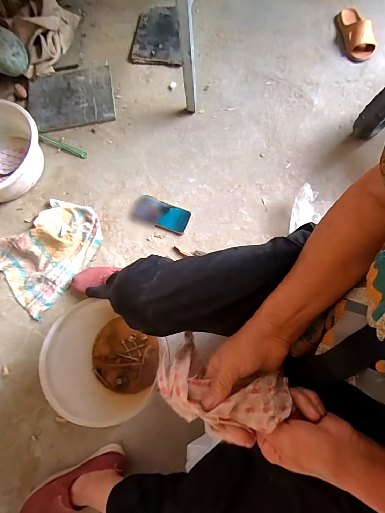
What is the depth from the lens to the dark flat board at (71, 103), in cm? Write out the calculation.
Edge pixels: (27, 107), (113, 91)
Actual size across the view ≈ 29.5 cm
Size in the image = sqrt((113 - 27)^2 + (107 - 91)^2) = 87 px
Focal length ≈ 280 px
Distance = focal length * actual size / size in the image = 280 * 29.5 / 87 = 94.9 cm
